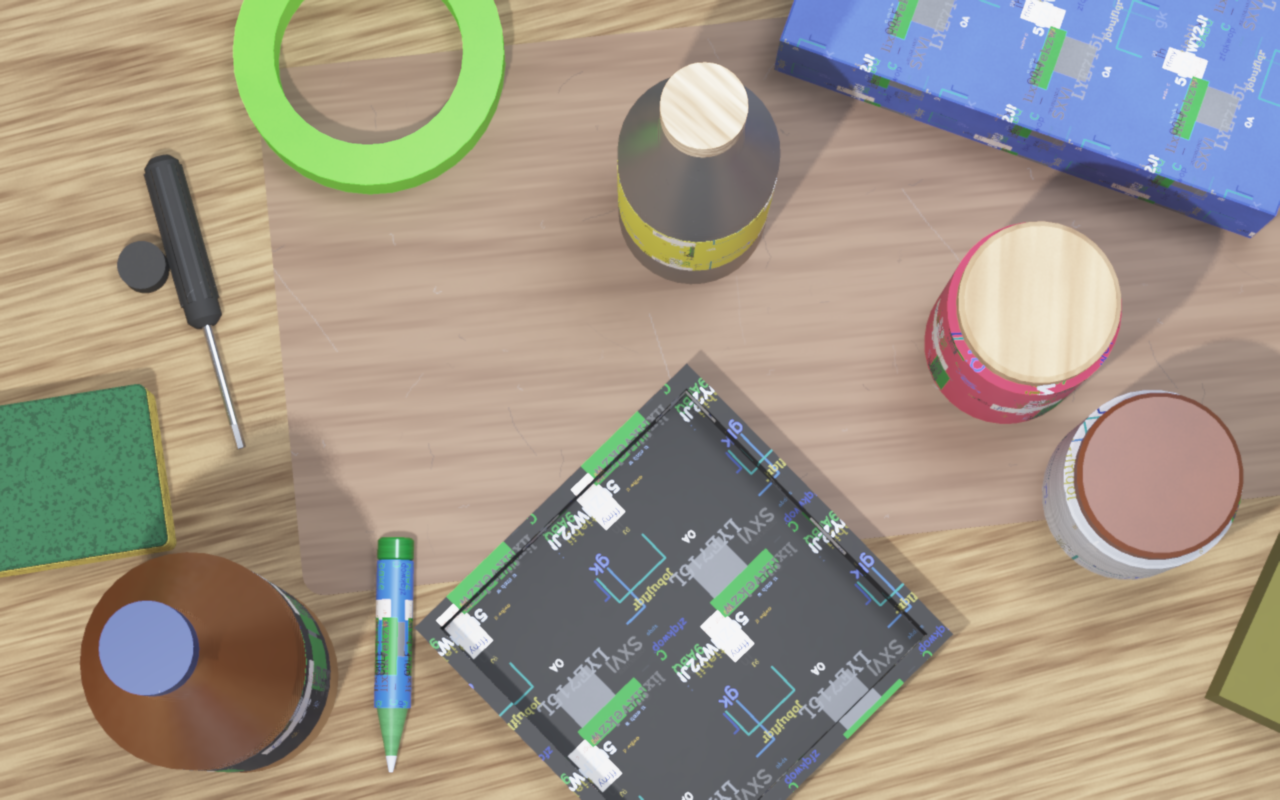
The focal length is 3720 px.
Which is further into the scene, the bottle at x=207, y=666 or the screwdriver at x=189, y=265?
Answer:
The screwdriver
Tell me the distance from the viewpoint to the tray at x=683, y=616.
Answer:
1.48 m
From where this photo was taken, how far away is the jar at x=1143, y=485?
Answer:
1.39 m
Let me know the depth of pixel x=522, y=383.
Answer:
1.50 m
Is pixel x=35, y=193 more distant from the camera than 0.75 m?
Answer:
Yes
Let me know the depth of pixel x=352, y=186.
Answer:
1.49 m
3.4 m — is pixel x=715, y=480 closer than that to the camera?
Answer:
Yes
